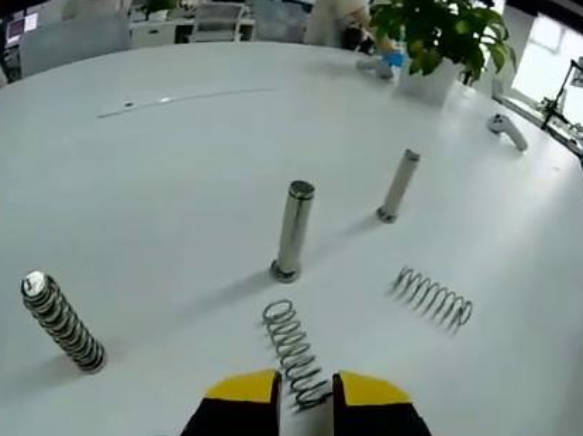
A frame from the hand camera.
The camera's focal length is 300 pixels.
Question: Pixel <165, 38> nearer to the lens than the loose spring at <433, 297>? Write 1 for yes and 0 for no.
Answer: 0

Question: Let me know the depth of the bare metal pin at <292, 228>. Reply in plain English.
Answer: The camera is 14.0cm from the bare metal pin at <292, 228>.

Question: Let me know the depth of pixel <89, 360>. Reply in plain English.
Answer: Roughly 9.7cm.

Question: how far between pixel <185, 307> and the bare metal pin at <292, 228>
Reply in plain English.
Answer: It comes to 6.8cm.

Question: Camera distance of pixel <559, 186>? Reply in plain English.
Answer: Roughly 44.0cm from the viewpoint.

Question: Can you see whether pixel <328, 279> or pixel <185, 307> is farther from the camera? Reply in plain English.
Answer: The farther one is pixel <328, 279>.

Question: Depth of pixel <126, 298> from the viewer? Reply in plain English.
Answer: About 13.6cm.

